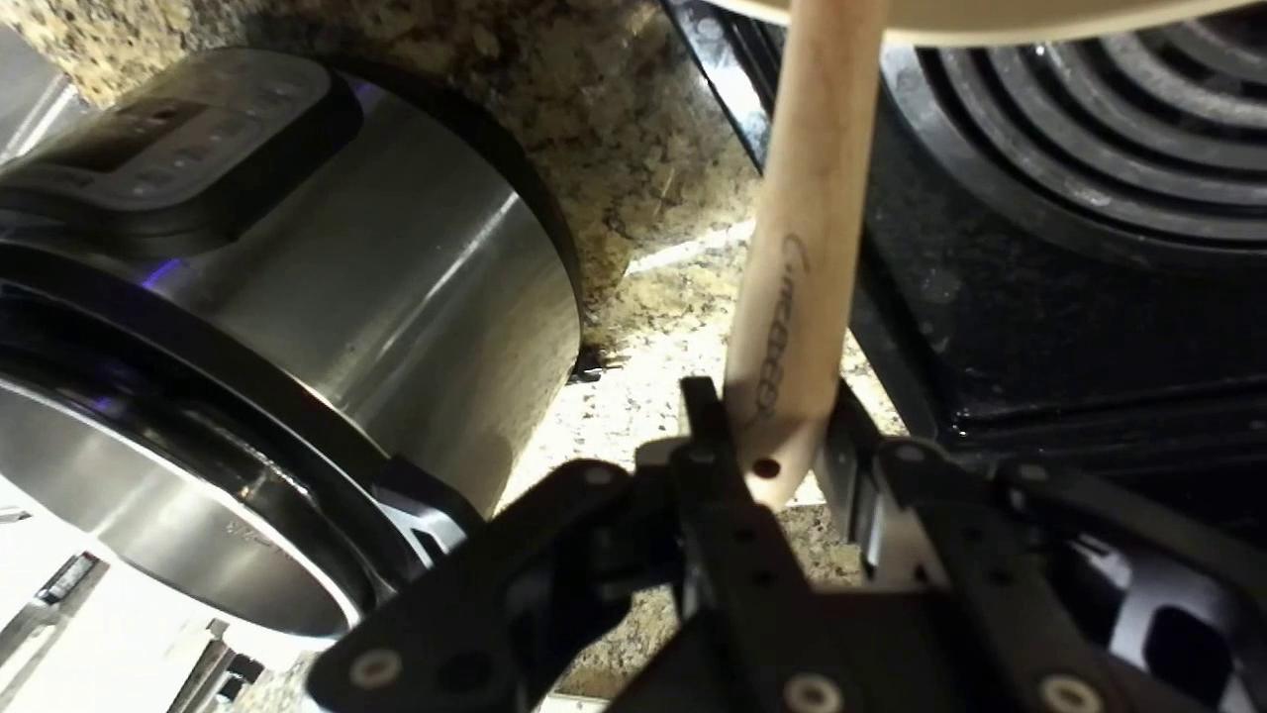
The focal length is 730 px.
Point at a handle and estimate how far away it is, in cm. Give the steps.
Pixel: (789, 328)
Endpoints: (751, 241), (856, 258)
Size in the image = √((856 - 751)² + (258 - 241)²) = 106 px
Actual size ≈ 2.1 cm
Depth = focal length · actual size / size in the image = 730 · 2.1 / 106 = 14.5 cm
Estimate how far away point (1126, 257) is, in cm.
23.9
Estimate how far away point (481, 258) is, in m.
0.308
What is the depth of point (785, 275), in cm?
14.6
